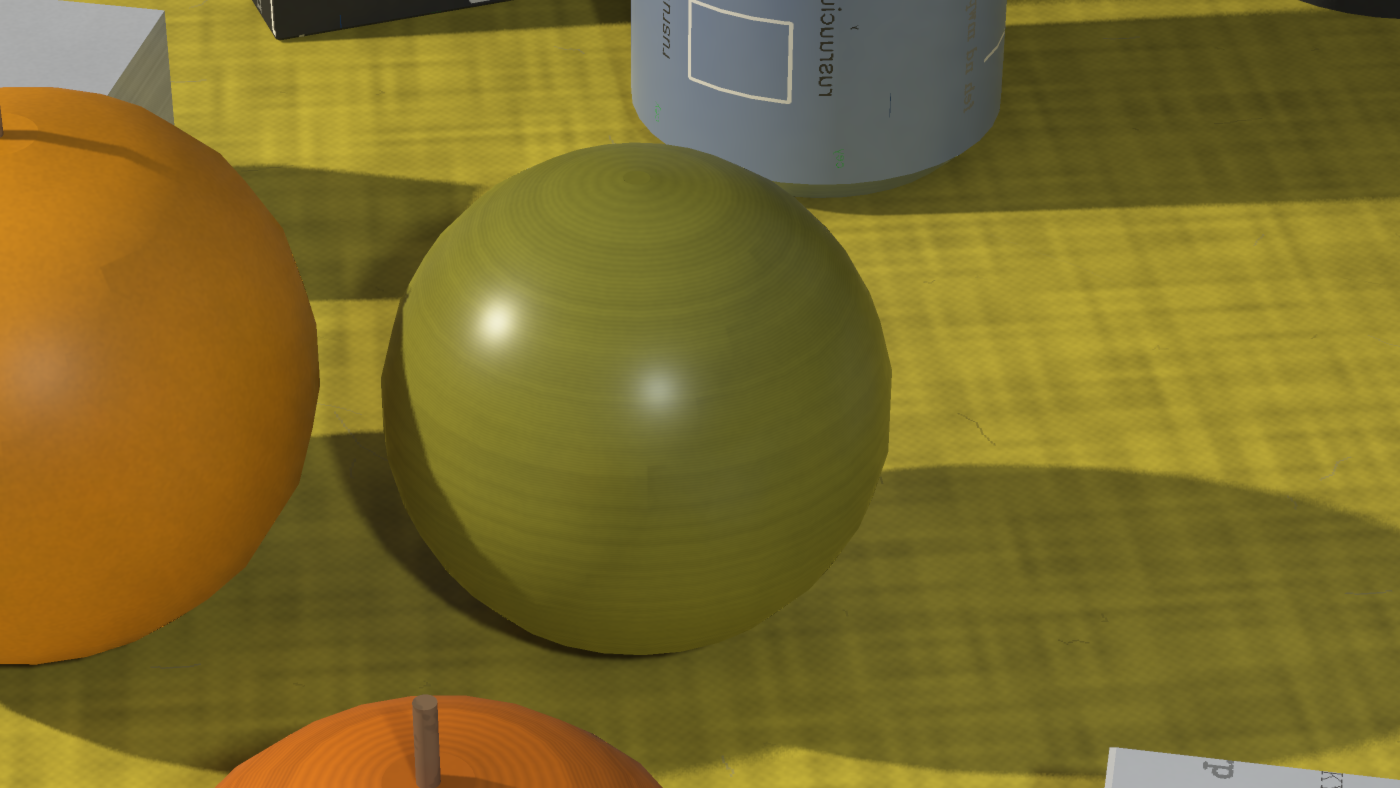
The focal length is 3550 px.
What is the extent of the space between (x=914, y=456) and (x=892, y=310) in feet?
0.129

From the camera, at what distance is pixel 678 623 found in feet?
1.468

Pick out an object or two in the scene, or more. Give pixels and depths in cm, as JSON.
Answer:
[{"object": "ball", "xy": [636, 399], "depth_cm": 43.1}]

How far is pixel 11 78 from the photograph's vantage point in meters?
0.535

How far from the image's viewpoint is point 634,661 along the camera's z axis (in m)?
0.472

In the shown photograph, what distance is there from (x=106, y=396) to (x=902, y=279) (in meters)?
0.162

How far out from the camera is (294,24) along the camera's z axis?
615 mm

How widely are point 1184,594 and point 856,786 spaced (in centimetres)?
6.2

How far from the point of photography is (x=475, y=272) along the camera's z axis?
17.41 inches

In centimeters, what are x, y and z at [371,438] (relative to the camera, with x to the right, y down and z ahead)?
(-4.8, 0.6, 51.5)

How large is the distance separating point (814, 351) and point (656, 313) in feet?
0.070

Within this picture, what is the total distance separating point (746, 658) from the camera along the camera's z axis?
473 millimetres

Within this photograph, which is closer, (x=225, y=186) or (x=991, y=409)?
(x=225, y=186)

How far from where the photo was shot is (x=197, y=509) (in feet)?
1.450

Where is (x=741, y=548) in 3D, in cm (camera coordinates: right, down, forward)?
(0.5, 1.9, 44.0)

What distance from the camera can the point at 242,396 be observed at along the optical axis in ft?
1.452

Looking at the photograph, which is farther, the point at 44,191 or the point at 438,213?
the point at 438,213
